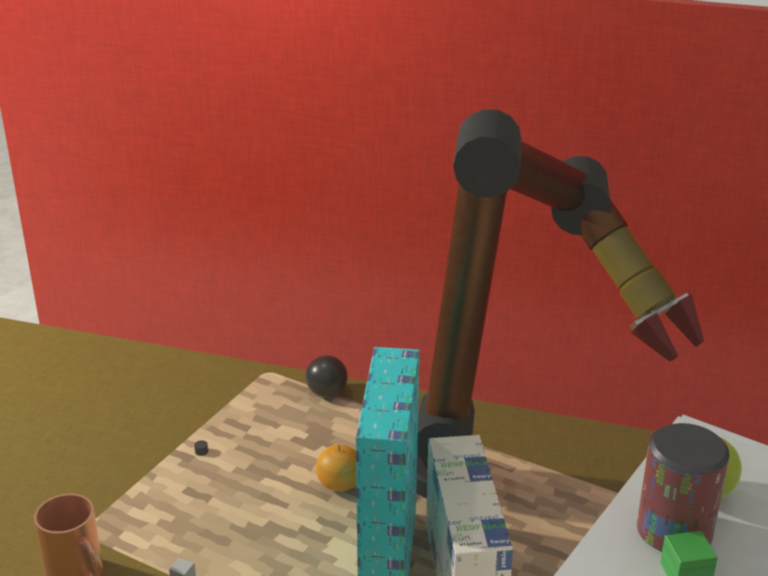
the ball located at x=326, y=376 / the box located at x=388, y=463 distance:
0.48 m
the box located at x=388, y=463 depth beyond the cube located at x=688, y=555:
0.25 m
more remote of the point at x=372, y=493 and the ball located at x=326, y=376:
the ball located at x=326, y=376
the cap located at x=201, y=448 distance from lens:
1.69 m
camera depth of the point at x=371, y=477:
1.32 m
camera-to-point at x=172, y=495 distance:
1.62 m
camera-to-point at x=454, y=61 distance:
1.75 m
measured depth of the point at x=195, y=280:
2.11 m
